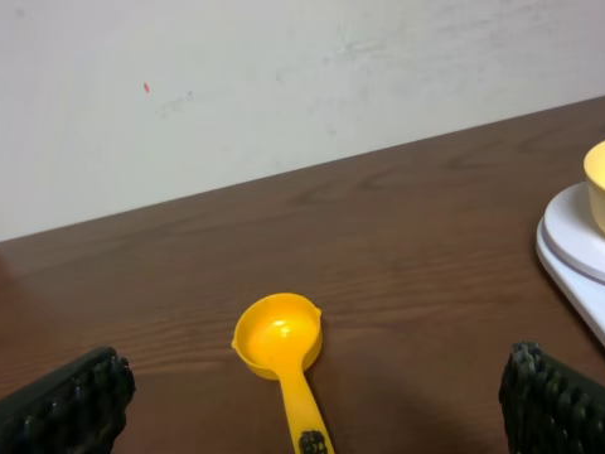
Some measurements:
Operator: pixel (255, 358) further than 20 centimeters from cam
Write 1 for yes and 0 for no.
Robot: 1
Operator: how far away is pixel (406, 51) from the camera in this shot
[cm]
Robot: 53.7 centimeters from the camera.
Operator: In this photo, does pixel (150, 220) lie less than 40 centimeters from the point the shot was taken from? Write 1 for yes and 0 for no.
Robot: 0
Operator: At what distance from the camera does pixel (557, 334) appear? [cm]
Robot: It's about 26.3 centimeters away.
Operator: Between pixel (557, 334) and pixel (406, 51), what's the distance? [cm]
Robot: It comes to 41.1 centimeters.
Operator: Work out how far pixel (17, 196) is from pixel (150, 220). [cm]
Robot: My estimate is 22.4 centimeters.
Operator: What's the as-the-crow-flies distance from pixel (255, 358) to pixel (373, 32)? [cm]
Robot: Somewhere around 43.2 centimeters.
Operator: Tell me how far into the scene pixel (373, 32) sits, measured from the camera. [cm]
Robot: Approximately 52.5 centimeters.
